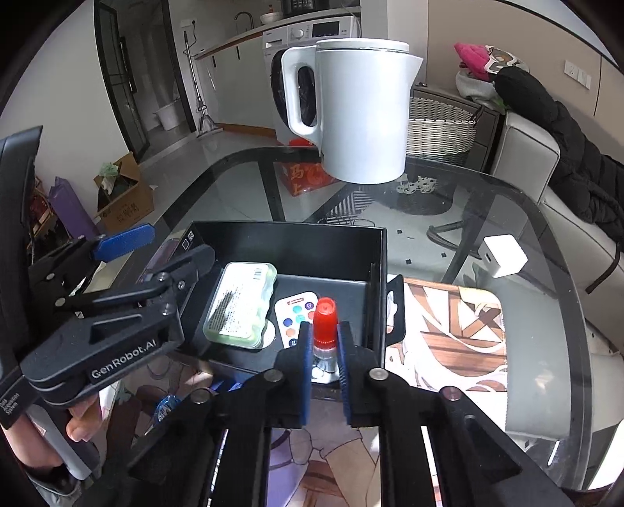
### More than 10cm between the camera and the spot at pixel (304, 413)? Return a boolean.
False

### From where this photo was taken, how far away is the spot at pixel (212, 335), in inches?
7in.

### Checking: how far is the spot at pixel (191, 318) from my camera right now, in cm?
20cm.

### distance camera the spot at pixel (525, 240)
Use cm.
27cm.

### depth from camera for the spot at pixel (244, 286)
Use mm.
205mm.

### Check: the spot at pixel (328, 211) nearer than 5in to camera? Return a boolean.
False

